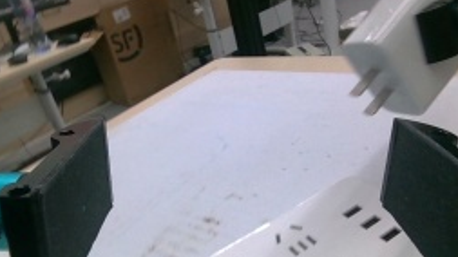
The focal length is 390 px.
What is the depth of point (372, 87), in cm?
18.6
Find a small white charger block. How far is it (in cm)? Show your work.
Pixel: (404, 80)
Edges: (369, 11), (449, 77)
Size in pixels = √((449 − 369)² + (77 − 11)²) = 104 px
Actual size ≈ 4.6 cm
Depth = focal length × actual size ÷ size in pixels = 390 × 4.6 ÷ 104 = 17.2 cm
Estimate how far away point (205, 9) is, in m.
2.299
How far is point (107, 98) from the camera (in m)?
2.872
